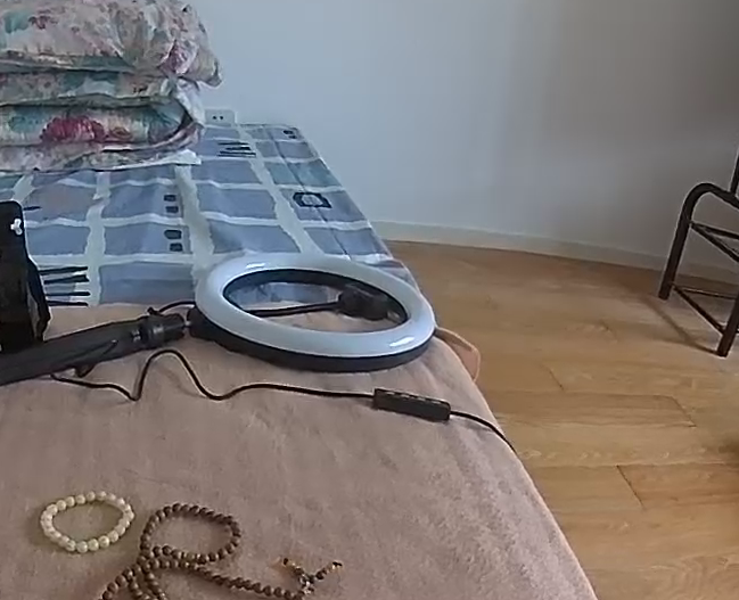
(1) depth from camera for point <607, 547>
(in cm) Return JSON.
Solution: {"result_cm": 98}
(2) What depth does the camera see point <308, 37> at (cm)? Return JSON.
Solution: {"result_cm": 166}
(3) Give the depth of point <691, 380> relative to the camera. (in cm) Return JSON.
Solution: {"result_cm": 153}
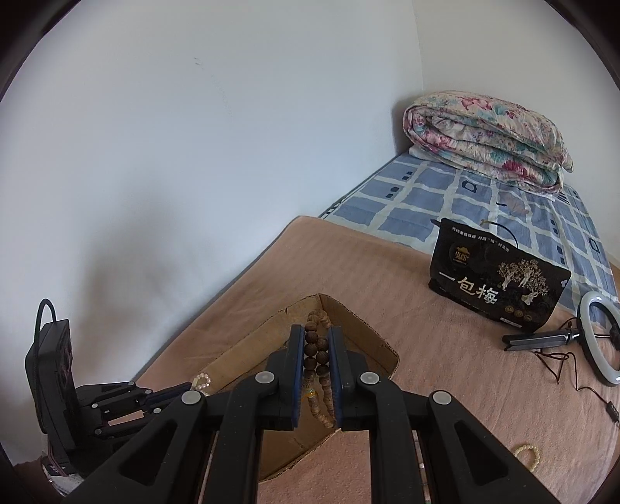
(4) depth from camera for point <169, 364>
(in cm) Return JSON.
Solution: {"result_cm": 36}
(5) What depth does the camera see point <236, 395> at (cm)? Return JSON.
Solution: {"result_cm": 7}
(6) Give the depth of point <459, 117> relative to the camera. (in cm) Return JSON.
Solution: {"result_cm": 62}
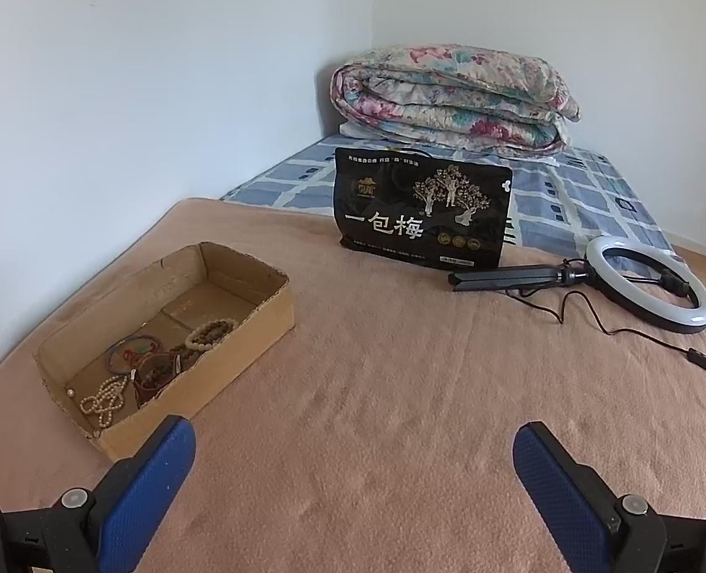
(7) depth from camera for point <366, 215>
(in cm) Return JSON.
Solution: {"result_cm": 52}
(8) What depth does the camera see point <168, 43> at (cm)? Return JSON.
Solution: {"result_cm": 54}
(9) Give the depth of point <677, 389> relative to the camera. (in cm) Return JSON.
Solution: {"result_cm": 32}
